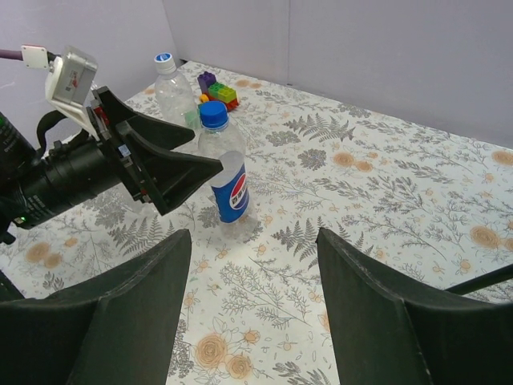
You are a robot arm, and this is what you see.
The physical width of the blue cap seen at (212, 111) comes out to 30mm.
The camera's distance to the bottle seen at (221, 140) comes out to 366mm.
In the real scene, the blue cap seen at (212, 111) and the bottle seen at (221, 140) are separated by 35mm, point to point.
